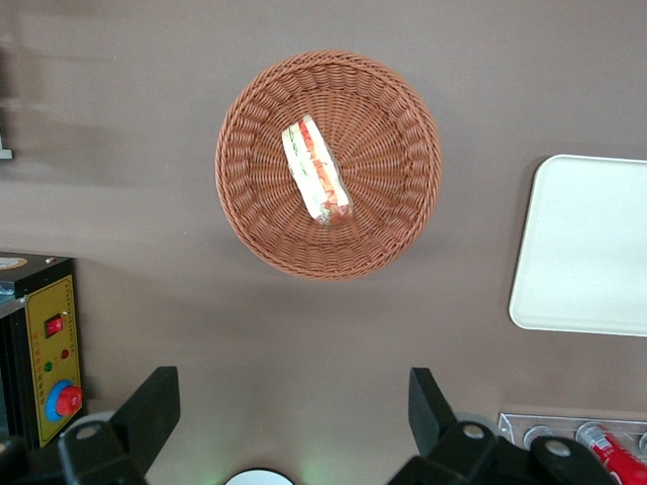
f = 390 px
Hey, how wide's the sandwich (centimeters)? 5.2 centimeters.
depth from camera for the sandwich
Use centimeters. 46.7 centimeters.
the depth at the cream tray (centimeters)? 58.3 centimeters.
